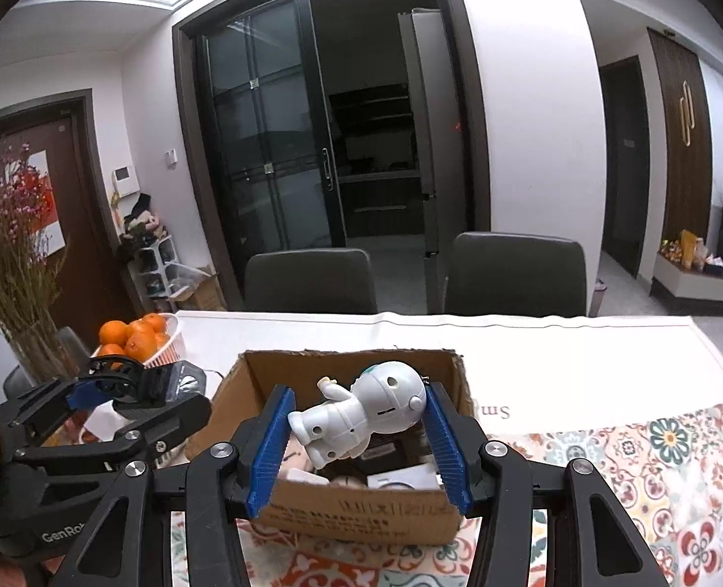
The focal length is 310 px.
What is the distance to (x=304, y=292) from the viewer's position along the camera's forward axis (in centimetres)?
74.8

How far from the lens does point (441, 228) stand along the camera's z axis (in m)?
1.568

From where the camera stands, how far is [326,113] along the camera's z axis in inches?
50.89

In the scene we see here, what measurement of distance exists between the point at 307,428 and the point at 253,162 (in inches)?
66.98

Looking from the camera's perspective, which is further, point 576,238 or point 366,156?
point 366,156

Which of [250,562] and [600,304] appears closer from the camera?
[250,562]

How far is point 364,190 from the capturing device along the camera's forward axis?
3234 millimetres

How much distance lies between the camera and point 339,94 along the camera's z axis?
2865 mm

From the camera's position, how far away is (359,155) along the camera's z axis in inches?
125.49

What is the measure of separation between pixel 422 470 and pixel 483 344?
0.289 metres

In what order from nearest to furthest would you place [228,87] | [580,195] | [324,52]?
[580,195]
[228,87]
[324,52]

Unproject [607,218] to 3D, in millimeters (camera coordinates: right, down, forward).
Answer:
(2705, -878, 2516)

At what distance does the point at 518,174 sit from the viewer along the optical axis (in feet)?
3.698

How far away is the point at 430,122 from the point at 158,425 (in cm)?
157.2

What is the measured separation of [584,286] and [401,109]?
294.1 cm

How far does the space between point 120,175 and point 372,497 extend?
222.8 centimetres

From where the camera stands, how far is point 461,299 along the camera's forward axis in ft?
2.465

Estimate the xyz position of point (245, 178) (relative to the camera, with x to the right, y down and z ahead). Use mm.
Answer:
(-645, -651, 1555)

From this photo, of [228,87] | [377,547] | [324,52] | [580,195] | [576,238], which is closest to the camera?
[377,547]

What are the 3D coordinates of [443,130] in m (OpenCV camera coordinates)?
(0.401, -0.801, 1.316)

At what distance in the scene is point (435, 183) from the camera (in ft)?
4.803

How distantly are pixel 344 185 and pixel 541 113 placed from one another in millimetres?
2517

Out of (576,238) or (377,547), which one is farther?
(576,238)
